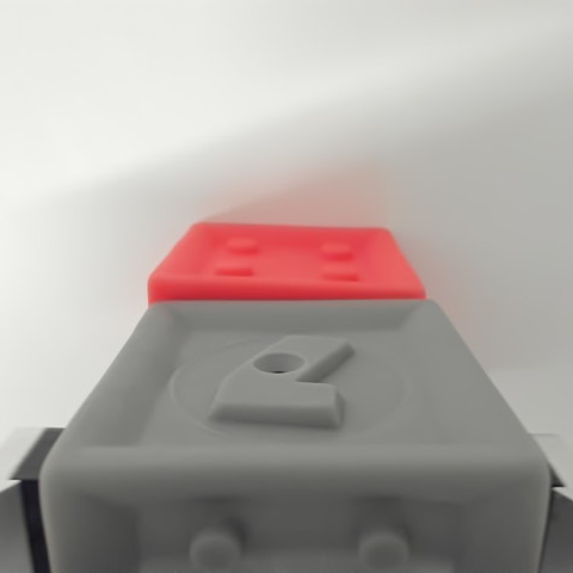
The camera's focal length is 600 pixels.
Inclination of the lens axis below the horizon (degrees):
73
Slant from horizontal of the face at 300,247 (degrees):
87
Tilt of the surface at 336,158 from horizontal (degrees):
0
